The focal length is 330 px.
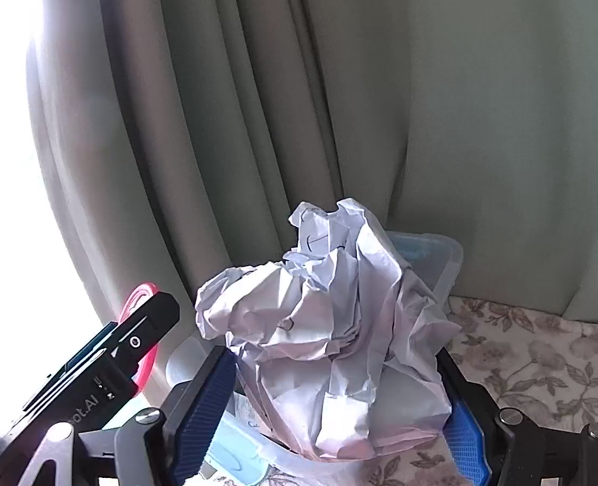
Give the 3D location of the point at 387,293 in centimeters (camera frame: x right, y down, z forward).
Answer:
(2.7, 1.5, 9.6)

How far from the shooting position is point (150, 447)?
0.062 m

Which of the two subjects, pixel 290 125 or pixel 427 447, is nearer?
pixel 427 447

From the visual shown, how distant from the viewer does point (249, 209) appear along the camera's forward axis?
0.383m

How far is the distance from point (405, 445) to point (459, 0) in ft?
1.198

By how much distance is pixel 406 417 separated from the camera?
0.266 ft

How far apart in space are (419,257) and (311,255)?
0.305 meters

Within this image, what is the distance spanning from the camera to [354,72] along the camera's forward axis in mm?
364

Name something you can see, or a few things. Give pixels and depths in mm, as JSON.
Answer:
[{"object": "crumpled white paper ball", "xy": [319, 339], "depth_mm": 93}]

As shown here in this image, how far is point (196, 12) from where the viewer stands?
26.6 centimetres

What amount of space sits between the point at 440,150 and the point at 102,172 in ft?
1.156

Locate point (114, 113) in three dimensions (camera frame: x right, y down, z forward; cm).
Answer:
(-15.2, -10.6, 22.2)

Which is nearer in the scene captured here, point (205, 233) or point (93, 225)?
point (93, 225)

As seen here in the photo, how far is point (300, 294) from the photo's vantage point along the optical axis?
96 mm

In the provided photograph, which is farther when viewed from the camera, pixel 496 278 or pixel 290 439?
pixel 496 278

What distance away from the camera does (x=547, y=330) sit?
1.178ft

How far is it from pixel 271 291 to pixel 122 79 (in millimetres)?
252

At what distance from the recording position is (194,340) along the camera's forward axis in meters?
0.310
